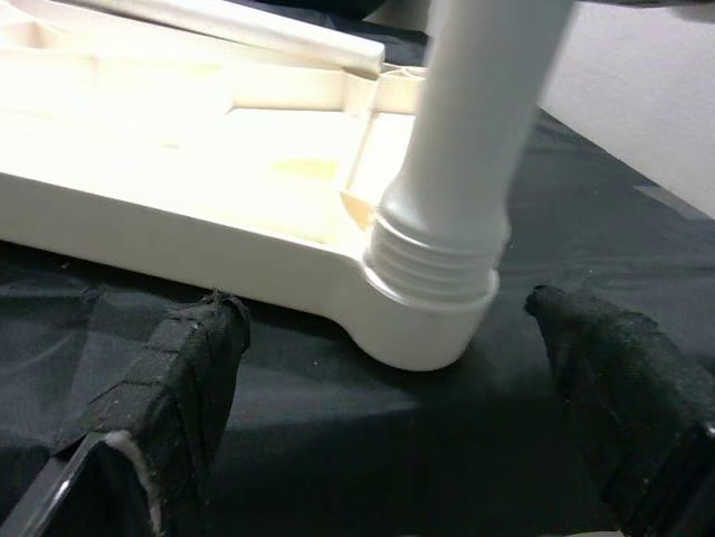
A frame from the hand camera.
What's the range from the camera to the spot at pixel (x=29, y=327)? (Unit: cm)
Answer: About 16.9 centimeters from the camera.
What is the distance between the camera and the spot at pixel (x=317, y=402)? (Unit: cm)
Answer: 16.8 centimeters, roughly.
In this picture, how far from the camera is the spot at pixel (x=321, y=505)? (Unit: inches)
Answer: I'd estimate 6.5 inches.
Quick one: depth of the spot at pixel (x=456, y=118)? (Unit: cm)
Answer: Estimated at 13.7 centimeters.
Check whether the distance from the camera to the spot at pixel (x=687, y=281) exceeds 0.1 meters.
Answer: yes
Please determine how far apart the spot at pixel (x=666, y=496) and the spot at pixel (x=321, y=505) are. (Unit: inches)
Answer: 5.0 inches or so.
